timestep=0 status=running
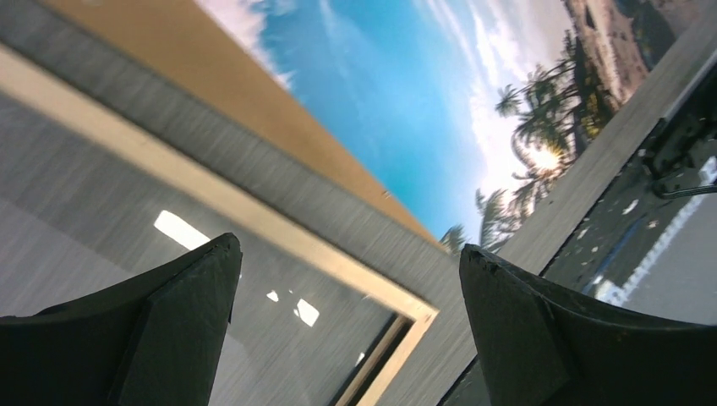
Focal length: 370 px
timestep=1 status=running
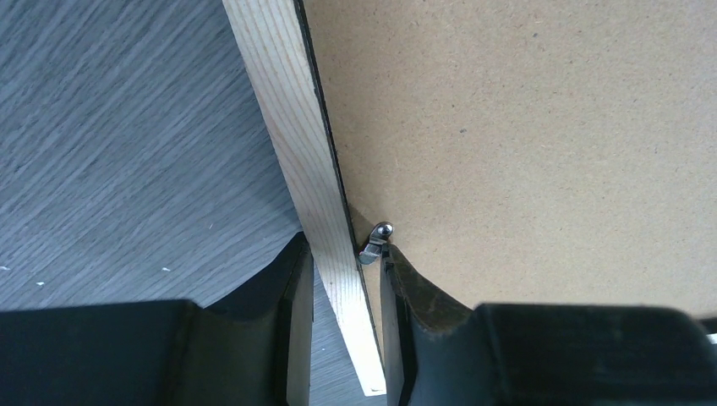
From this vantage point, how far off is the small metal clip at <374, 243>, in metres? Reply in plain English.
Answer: 0.146 m, roughly.
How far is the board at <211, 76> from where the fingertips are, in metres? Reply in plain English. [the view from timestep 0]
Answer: roughly 0.125 m
